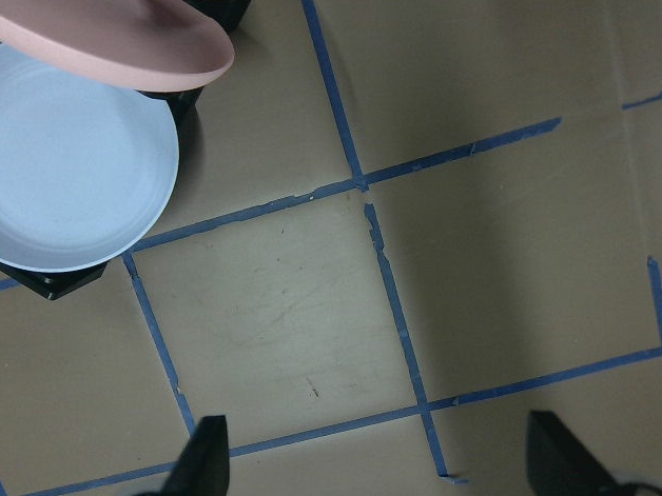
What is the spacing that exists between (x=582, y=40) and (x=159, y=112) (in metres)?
0.367

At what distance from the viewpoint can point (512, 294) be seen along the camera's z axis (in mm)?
467

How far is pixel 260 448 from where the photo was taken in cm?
51.8

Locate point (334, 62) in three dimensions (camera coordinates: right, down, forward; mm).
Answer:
(3, -164, 433)

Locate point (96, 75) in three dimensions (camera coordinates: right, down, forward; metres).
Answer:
(-0.128, -0.094, 0.267)

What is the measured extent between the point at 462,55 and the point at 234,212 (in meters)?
0.249

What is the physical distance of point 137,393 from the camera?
513 mm

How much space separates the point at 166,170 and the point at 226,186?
59 millimetres

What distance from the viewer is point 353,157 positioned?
0.449 meters

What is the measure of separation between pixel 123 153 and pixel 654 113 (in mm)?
472

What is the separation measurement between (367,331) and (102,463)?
328mm

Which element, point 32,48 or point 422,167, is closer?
point 32,48

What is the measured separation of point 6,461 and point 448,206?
55.0 cm

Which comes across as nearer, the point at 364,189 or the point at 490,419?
the point at 364,189

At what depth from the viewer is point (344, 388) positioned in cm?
49.8

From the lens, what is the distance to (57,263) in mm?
415

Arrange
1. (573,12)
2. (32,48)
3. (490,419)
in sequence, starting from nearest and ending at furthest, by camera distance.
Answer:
(32,48) → (573,12) → (490,419)

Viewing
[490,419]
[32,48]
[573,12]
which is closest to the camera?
[32,48]

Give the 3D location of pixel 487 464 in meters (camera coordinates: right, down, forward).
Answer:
(0.163, 0.226, 0.506)

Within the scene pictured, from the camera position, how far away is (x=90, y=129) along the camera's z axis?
44.8cm

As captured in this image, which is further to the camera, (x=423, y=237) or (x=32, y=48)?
(x=423, y=237)

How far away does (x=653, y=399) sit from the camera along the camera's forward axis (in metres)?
0.481

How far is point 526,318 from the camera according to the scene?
471 millimetres
